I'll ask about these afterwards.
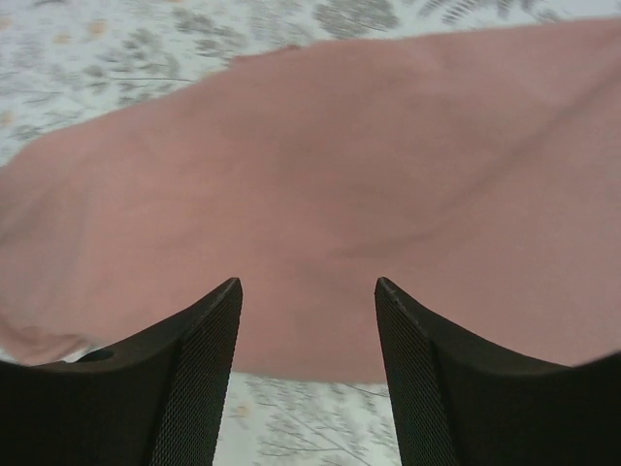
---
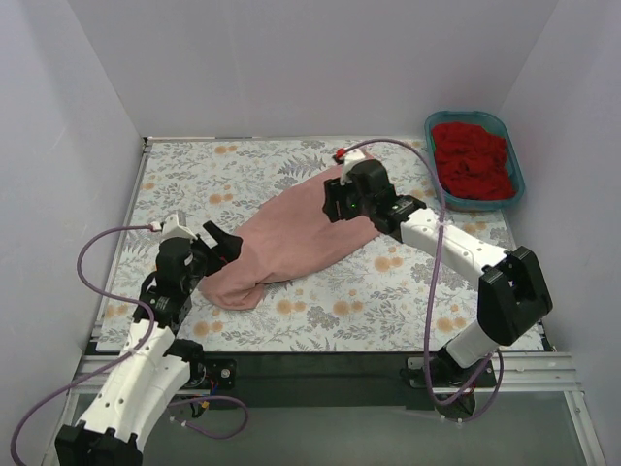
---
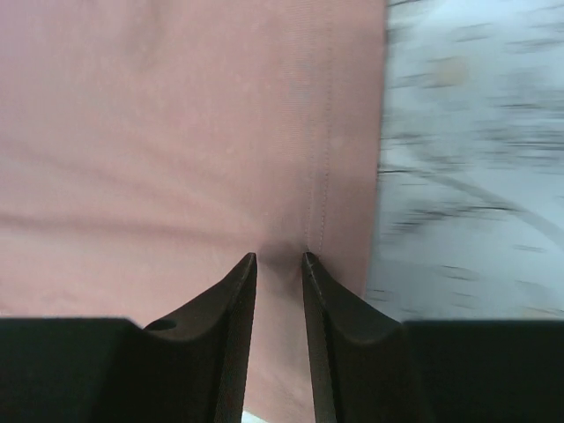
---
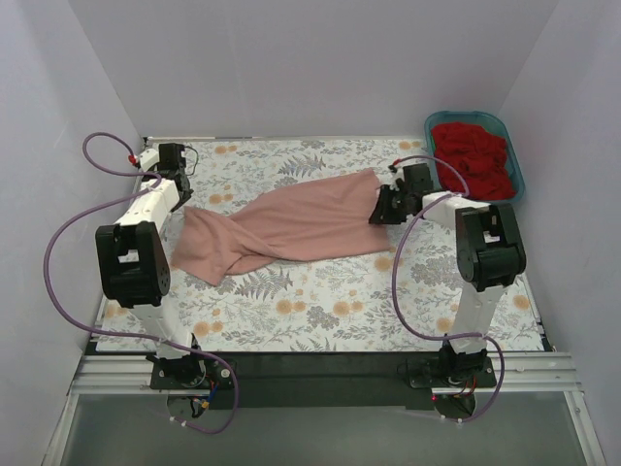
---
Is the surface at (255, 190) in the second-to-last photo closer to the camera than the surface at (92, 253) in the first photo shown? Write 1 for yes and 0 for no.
1
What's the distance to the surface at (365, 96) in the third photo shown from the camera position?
125 mm.
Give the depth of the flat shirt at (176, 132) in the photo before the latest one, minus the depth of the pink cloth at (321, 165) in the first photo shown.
-152 mm.
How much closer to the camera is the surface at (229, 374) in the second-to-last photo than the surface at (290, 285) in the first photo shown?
236 mm.
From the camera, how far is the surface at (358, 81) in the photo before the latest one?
125 mm.
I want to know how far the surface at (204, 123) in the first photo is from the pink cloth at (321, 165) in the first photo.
114 mm.
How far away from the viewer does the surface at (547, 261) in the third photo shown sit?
112 mm.
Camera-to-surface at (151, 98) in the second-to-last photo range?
170 mm.
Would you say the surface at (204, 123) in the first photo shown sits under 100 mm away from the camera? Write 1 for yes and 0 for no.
0
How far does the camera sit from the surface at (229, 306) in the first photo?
127 mm.
